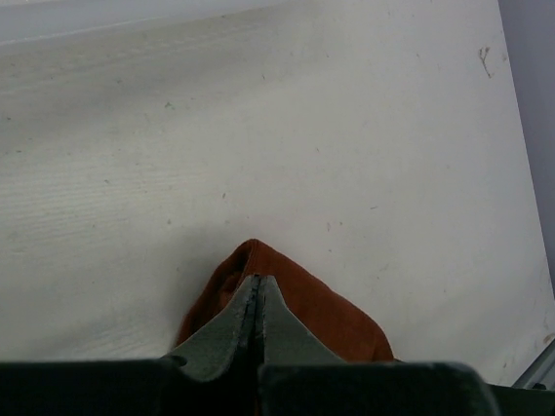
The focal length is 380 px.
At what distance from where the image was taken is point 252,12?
0.301 m

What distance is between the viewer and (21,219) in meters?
0.195

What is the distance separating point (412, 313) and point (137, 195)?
287 mm

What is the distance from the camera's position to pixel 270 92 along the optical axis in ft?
0.991

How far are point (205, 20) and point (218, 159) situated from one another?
0.331 feet

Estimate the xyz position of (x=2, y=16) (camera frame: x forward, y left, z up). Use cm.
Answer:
(20.2, 14.4, 10.1)

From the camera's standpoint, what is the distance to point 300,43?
0.328m

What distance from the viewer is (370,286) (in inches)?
13.56

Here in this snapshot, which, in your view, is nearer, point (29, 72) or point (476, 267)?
point (29, 72)

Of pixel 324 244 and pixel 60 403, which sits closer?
pixel 60 403

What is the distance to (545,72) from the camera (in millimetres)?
606

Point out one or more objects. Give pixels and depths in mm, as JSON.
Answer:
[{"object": "brown towel", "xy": [320, 307], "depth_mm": 240}]

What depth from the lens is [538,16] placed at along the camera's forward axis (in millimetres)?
600

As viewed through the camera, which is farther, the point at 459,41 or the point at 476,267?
the point at 459,41

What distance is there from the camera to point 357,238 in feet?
1.122

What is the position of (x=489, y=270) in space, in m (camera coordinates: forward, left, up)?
(0.481, -0.273, -0.080)

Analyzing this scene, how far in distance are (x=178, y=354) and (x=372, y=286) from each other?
29.4 centimetres

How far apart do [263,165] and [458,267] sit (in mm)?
286
